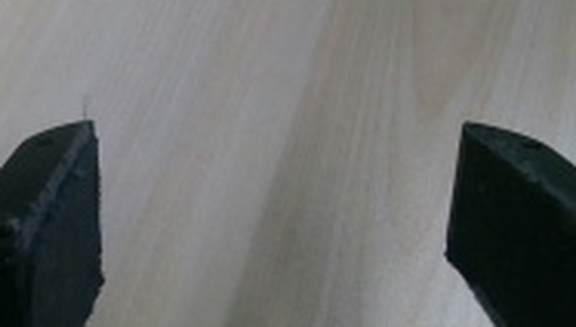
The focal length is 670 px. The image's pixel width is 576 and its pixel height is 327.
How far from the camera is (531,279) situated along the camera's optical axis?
8.8cm

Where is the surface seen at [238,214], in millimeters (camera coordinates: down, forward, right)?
(14, 180, -14)

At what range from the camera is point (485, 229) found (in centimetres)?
9.8

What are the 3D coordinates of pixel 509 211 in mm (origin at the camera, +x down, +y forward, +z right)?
(6, 92, 29)

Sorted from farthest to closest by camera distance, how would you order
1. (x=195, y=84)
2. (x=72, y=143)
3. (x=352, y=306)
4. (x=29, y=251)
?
(x=195, y=84), (x=352, y=306), (x=72, y=143), (x=29, y=251)

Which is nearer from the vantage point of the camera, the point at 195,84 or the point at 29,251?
the point at 29,251

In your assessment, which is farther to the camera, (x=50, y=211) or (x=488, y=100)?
(x=488, y=100)

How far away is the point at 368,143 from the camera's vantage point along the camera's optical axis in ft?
0.633

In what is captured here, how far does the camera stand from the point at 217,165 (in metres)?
0.186

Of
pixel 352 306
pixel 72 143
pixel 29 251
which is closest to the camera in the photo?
pixel 29 251

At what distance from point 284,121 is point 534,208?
11.2 cm

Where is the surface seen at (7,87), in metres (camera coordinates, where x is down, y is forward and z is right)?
(-0.022, 0.189, -0.083)

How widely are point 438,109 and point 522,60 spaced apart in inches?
1.29

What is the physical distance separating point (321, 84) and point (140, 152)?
5.7 centimetres

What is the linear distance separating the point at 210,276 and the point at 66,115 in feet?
0.206

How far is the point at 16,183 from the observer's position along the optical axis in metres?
0.080

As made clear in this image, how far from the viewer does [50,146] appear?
0.090m

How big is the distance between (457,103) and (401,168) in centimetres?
2.8

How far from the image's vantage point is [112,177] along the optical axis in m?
0.181

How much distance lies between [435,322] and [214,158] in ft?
0.234

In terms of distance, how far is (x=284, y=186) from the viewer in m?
0.185

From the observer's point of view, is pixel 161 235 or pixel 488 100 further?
pixel 488 100

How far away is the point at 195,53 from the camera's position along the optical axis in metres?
0.200
